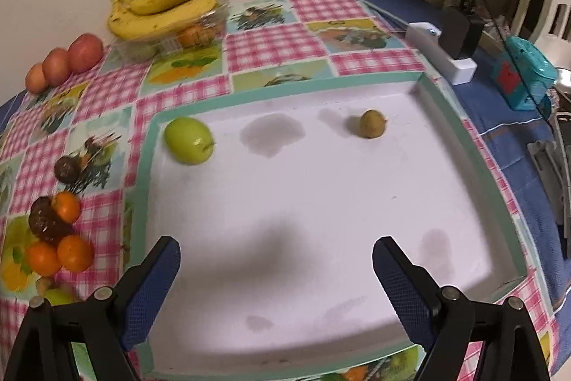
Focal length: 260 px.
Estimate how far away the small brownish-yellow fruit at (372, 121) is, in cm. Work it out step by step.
Real span ≈ 2.5 cm
Edges: (371, 138), (374, 109)
Span in the image = √((374 − 371)² + (138 − 109)²) = 29 px
Distance from the camera = focal length × real span ÷ span in the image = 260 × 2.5 ÷ 29 = 22.4 cm
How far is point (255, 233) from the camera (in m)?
0.193
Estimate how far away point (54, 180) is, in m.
0.247
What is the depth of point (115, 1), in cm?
28.7
